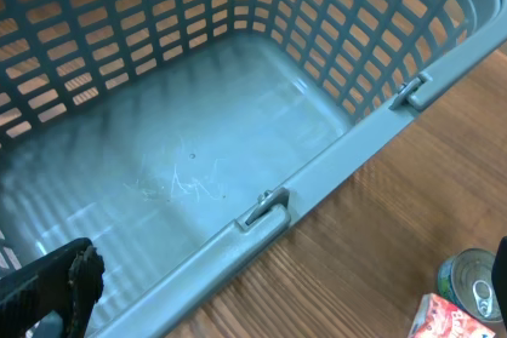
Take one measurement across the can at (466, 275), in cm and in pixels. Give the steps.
Physical size ≈ 6.4 cm
Opposite edges: (463, 250), (471, 314)
Apparent size = sqrt((471 - 463)^2 + (314 - 250)^2) = 64 px
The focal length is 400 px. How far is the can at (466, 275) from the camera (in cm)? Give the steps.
Distance = focal length * physical size / apparent size = 400 * 6.4 / 64 = 40.0 cm
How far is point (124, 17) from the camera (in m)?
0.387
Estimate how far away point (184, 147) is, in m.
0.437
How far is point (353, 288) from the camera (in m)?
0.420
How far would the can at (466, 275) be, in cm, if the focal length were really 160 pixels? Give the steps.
Distance = focal length * physical size / apparent size = 160 * 6.4 / 64 = 16.0 cm
